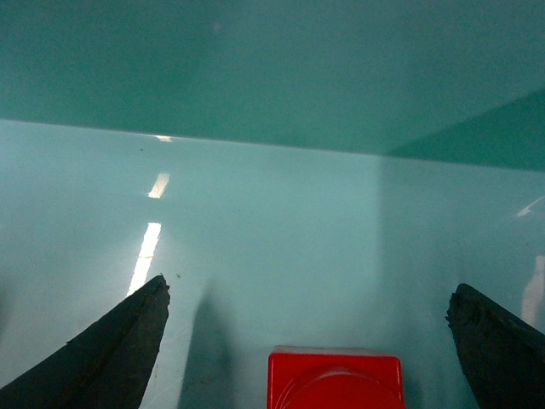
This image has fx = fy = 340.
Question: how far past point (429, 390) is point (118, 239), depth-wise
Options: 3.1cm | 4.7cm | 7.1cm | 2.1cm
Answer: 2.1cm

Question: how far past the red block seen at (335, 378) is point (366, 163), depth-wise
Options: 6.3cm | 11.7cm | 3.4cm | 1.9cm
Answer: 6.3cm

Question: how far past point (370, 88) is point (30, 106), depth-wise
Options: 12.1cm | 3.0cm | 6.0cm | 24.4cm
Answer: 3.0cm

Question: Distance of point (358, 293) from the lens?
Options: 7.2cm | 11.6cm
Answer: 11.6cm

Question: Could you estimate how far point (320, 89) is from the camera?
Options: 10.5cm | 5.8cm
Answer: 10.5cm

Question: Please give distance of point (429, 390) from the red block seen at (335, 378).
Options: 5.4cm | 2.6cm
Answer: 5.4cm

